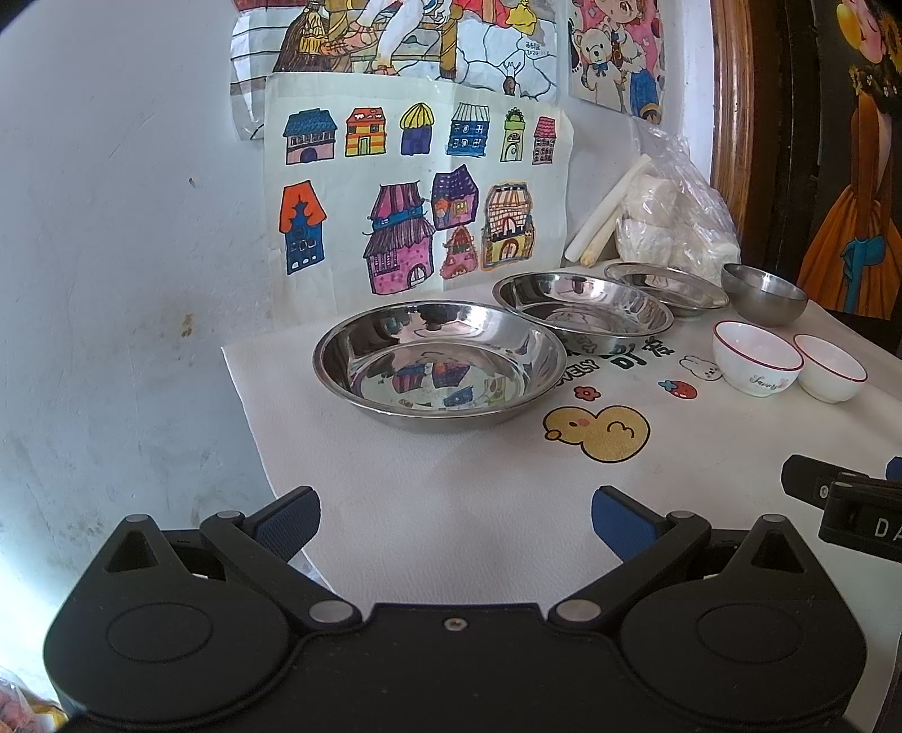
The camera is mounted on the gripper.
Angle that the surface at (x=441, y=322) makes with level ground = 62°
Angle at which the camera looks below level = 29°
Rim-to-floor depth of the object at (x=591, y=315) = 21 mm
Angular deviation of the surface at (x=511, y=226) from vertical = 8°
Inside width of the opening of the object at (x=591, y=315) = 147 mm
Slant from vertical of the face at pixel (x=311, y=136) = 1°
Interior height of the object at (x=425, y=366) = 31 mm
